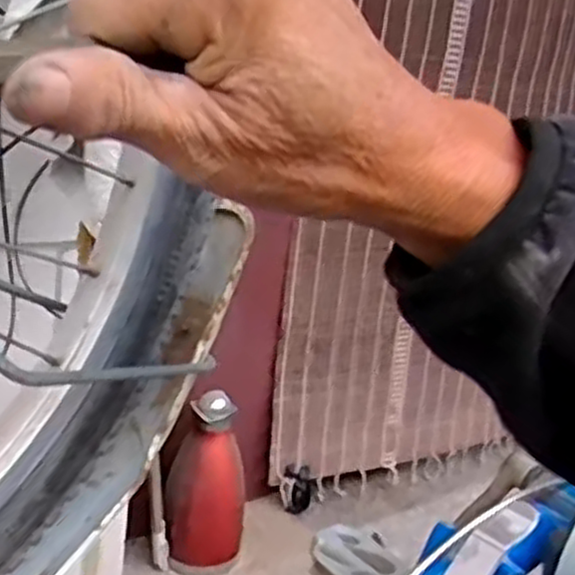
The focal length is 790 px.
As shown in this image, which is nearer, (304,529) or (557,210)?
(557,210)

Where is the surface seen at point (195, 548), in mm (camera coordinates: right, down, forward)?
(-148, 423, 1259)

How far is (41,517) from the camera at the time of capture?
0.333 meters

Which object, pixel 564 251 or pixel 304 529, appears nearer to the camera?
pixel 564 251

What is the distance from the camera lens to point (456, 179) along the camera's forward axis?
23.5cm

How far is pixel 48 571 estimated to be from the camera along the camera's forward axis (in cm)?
36.3

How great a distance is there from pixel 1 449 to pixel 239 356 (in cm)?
110.1

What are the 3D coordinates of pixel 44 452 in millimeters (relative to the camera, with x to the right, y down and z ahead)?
(-104, 71, 330)

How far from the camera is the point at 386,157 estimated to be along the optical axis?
22.8cm

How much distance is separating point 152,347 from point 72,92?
0.603 ft

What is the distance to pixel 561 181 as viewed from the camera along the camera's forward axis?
0.772ft

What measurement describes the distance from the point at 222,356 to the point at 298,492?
1.003 ft

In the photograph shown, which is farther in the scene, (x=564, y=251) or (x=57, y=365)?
(x=57, y=365)

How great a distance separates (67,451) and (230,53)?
8.00 inches

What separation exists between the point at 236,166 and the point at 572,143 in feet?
0.339

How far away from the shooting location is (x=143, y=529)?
1261mm

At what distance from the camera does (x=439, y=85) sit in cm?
140.0

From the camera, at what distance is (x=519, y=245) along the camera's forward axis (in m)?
0.235

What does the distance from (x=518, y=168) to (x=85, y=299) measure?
19.5 centimetres

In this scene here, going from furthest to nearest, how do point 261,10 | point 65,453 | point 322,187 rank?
point 65,453 > point 322,187 > point 261,10

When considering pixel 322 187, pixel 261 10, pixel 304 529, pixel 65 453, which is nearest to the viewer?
pixel 261 10

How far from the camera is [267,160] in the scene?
0.220m

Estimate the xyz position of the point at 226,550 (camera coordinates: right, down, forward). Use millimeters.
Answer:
(-100, 432, 1280)
